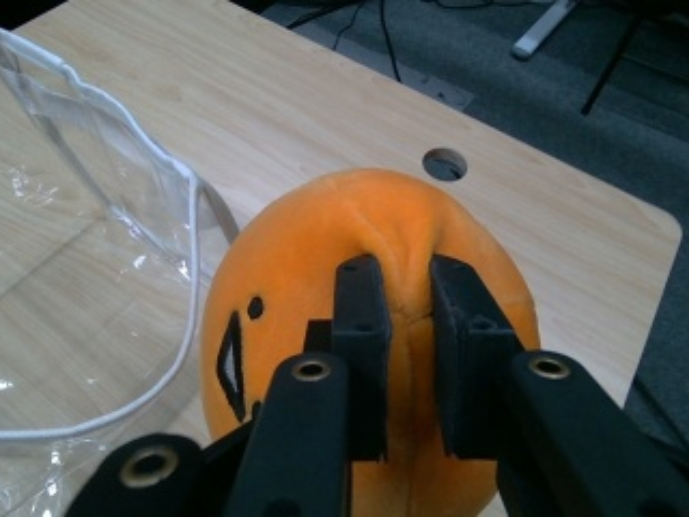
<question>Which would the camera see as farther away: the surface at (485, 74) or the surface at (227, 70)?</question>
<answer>surface at (485, 74)</answer>
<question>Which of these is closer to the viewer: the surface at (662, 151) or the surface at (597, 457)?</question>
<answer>surface at (597, 457)</answer>
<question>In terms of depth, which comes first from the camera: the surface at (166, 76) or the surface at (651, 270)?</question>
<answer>surface at (651, 270)</answer>
